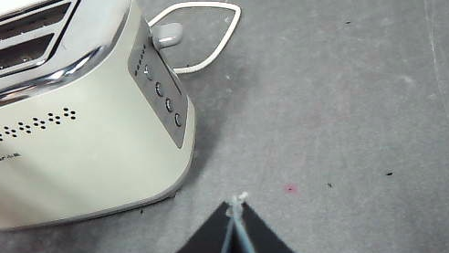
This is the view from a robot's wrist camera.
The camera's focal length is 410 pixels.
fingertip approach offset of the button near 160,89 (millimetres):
253
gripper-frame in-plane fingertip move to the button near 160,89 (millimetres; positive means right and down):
(-74, 31)
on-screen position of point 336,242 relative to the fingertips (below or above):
below
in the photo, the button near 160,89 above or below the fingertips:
above
